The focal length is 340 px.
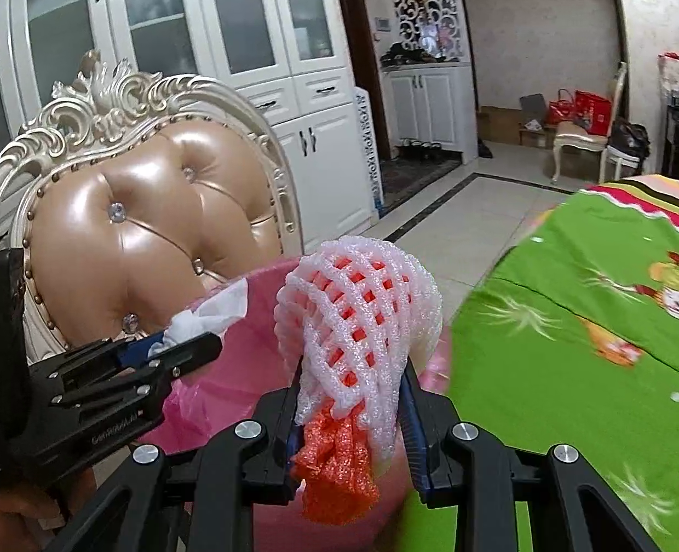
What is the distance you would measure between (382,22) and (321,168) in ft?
7.562

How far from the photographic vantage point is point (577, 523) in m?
0.040

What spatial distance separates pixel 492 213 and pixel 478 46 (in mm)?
2571

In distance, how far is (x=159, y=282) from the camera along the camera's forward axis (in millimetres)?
360

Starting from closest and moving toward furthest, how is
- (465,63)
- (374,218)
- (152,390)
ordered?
(152,390)
(374,218)
(465,63)

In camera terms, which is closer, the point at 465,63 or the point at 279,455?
the point at 279,455

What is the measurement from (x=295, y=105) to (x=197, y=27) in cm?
61.8

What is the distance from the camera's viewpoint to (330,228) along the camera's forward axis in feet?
6.124

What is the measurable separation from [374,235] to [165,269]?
1.761 metres

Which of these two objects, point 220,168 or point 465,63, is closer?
point 220,168

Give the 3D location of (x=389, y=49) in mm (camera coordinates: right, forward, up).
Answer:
(481, 2836, 2304)

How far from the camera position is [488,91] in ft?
10.845

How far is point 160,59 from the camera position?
0.948m

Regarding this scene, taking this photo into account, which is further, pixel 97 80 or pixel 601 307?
pixel 97 80

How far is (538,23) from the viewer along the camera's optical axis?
2.364 m

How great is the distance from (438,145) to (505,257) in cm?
303.1

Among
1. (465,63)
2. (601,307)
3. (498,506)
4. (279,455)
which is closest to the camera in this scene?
(498,506)

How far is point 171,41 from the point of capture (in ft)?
3.100

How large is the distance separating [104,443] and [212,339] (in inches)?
3.88

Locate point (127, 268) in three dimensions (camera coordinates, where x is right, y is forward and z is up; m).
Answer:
(-0.240, 0.329, 0.010)

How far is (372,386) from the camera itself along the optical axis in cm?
9.3

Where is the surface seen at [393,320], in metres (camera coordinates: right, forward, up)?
(0.018, 0.109, -0.014)

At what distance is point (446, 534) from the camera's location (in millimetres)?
140
